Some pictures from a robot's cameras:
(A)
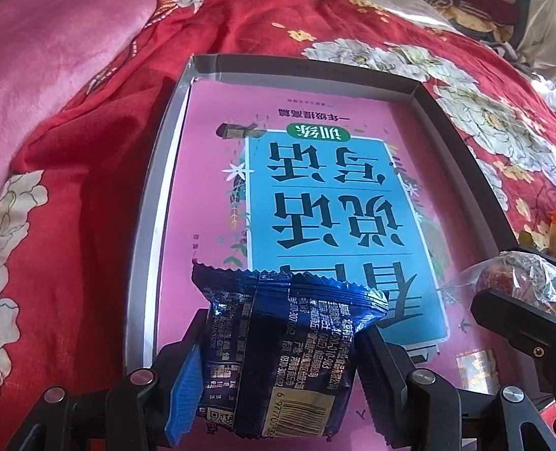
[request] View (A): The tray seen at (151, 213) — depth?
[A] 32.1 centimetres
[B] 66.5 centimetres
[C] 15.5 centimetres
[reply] [C]
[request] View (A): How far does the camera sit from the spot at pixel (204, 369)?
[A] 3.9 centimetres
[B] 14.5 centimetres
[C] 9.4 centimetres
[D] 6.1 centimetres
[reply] [C]
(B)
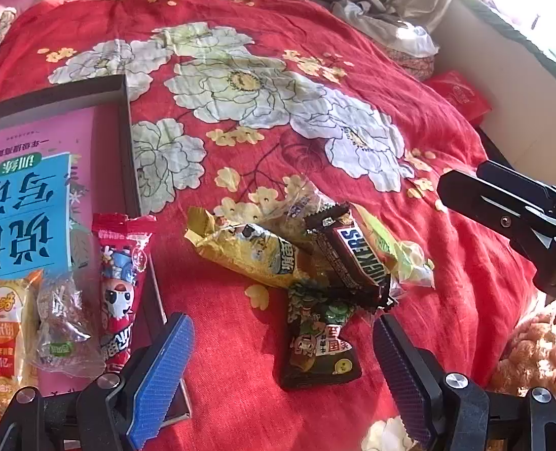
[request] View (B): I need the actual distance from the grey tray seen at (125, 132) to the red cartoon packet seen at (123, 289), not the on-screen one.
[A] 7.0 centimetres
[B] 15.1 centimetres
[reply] [B]
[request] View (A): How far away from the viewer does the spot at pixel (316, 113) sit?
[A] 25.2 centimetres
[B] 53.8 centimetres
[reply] [A]
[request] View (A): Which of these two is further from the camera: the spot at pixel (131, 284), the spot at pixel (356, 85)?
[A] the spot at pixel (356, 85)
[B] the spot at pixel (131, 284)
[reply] [A]
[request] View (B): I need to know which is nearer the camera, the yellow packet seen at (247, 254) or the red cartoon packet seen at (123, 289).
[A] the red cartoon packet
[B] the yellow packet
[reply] [A]
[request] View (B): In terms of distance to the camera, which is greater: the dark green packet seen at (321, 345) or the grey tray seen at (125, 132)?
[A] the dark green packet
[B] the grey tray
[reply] [B]
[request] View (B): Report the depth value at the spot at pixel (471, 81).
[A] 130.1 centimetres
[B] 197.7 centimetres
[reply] [A]
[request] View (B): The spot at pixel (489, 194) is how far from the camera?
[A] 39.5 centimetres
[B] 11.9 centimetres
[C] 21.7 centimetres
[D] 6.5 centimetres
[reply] [B]
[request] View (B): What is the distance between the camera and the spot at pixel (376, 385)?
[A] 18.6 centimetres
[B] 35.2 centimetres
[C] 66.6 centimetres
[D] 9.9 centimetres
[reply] [A]
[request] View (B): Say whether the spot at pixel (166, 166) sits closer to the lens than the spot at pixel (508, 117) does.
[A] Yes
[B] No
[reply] [A]
